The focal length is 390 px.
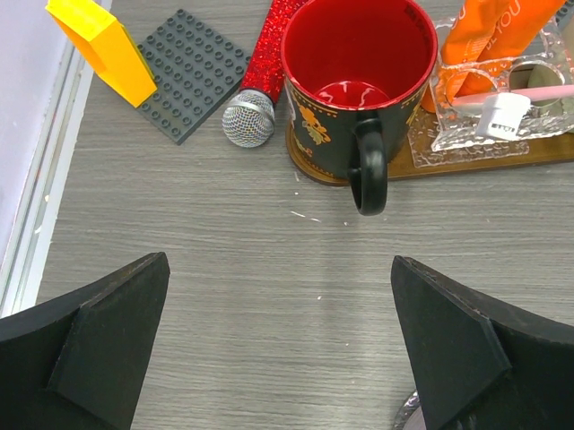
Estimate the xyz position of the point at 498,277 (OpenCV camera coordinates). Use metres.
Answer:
(0.183, 0.054, 0.335)

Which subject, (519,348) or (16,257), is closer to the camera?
(519,348)

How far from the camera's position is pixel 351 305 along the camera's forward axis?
33.9 cm

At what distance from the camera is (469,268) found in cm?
34.0

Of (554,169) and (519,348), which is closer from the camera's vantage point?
(519,348)

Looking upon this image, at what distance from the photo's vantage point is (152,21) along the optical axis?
46.2 centimetres

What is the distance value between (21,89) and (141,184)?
210 millimetres

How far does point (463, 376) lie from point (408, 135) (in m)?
0.29

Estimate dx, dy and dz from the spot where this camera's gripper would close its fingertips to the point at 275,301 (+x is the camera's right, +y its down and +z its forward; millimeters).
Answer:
(-6, 58, 197)

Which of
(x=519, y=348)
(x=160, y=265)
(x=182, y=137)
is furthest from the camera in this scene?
(x=182, y=137)

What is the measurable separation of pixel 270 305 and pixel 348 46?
0.23m

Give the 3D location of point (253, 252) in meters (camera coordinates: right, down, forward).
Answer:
(-0.032, 0.035, 0.362)

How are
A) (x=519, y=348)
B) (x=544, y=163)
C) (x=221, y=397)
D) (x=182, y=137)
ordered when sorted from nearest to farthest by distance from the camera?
(x=519, y=348)
(x=221, y=397)
(x=544, y=163)
(x=182, y=137)

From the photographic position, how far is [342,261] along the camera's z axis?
13.86 inches

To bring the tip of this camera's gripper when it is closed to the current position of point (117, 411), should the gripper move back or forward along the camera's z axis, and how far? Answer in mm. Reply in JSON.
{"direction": "back", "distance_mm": 44}

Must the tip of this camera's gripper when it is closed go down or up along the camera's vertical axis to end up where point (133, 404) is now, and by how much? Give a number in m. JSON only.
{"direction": "down", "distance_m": 0.039}

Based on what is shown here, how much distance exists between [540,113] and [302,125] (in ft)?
0.55

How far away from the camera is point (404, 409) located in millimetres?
308

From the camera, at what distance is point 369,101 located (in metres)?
0.36

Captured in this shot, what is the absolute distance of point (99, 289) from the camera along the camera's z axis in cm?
10.3

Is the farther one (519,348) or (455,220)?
(455,220)

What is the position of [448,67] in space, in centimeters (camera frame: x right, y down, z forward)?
(11.9, -10.9, 28.4)

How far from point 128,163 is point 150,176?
1.16 inches

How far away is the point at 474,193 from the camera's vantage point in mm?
361

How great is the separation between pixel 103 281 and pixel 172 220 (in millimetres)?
275

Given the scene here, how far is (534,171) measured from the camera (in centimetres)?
36.2

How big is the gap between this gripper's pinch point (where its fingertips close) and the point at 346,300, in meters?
0.21
